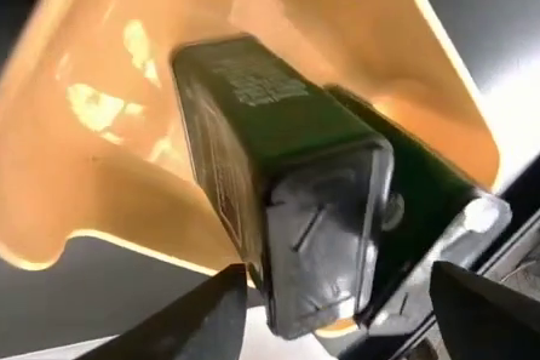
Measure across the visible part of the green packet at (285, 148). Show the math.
Real span ≈ 9.7 cm
Opposite edges: (229, 38), (365, 306)
Apparent span = √((365 - 229)² + (306 - 38)²) = 301 px
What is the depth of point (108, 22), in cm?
11.9
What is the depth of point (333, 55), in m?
0.16
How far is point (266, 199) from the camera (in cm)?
8.3
